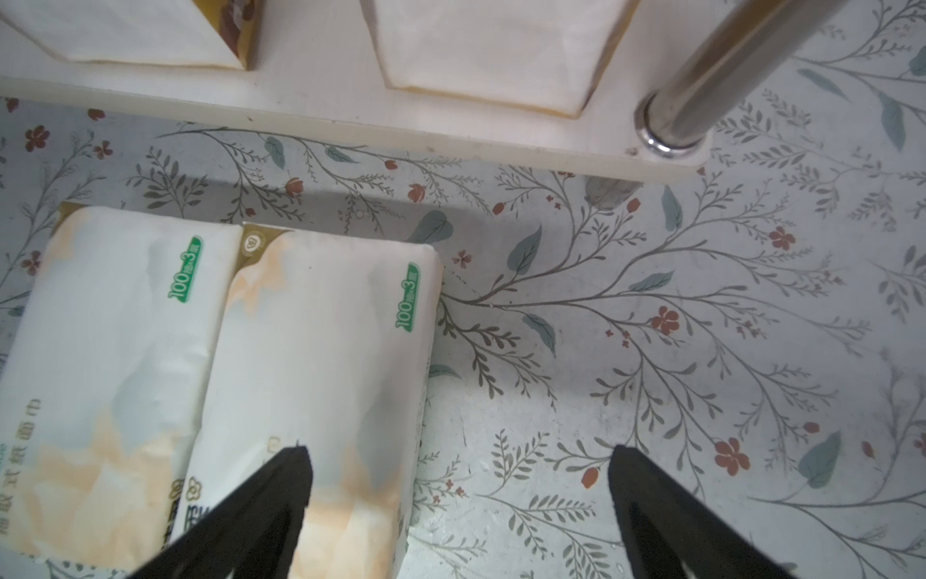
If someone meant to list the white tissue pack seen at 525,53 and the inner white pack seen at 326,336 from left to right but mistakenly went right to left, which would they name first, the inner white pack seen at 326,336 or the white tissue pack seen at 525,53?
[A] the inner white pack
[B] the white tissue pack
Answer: B
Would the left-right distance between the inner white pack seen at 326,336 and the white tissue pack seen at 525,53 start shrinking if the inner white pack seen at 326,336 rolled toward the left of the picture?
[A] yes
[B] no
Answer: B
